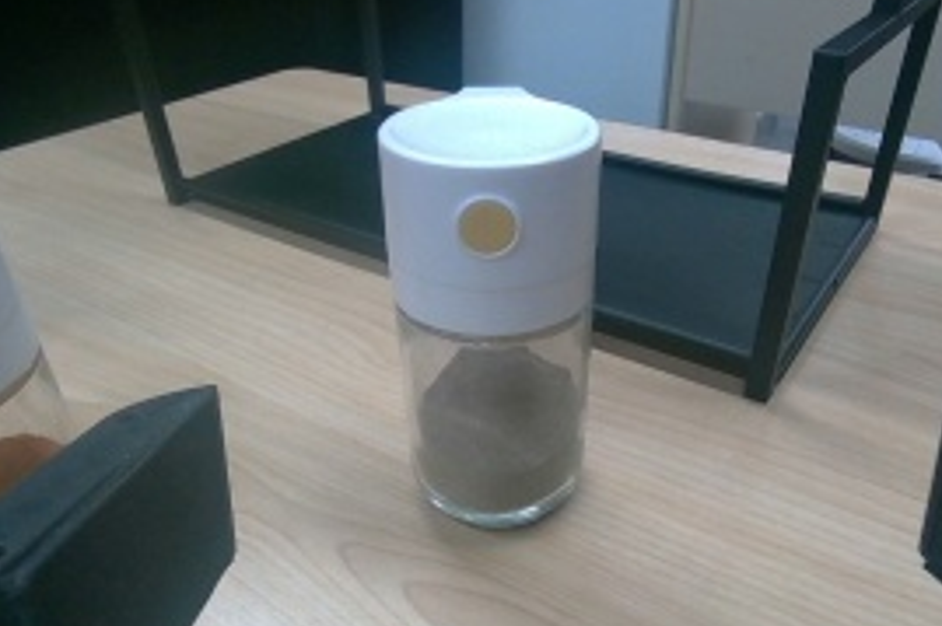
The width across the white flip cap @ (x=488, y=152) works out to 0.06 metres.
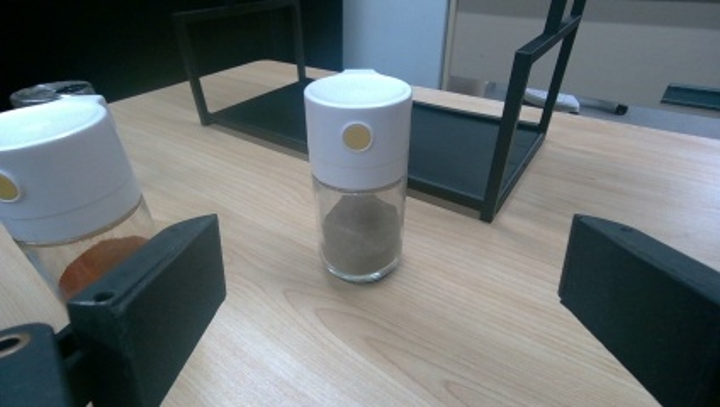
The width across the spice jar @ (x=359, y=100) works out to 0.06 metres.
